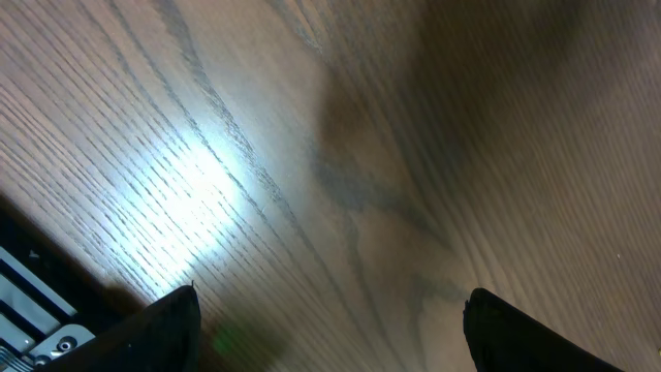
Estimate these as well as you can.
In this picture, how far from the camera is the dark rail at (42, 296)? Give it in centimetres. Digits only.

20.1

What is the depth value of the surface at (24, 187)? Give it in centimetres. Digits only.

19.6

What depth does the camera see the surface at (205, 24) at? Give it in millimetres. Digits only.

181

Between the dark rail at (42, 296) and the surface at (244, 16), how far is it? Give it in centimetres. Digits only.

20.5

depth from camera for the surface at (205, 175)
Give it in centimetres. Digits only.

20.3

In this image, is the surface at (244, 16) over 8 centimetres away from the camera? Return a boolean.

true

